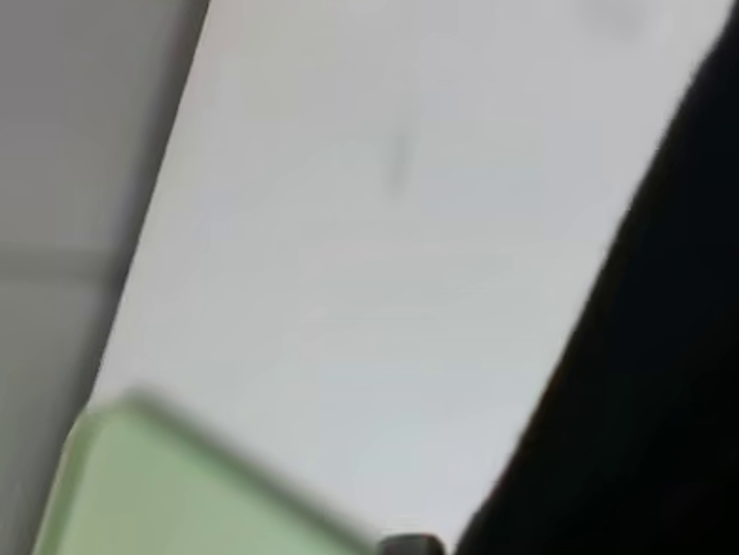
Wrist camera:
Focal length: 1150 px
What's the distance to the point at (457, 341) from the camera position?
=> Approximately 463 millimetres.
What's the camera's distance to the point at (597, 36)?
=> Close to 431 millimetres.
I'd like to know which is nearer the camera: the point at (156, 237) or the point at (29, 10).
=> The closer one is the point at (29, 10).
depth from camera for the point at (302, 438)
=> 515 millimetres or so.
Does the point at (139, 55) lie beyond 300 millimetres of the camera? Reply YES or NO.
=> YES
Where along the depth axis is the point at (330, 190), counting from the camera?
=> 515 millimetres from the camera.
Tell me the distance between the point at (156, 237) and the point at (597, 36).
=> Around 259 millimetres, point to point.
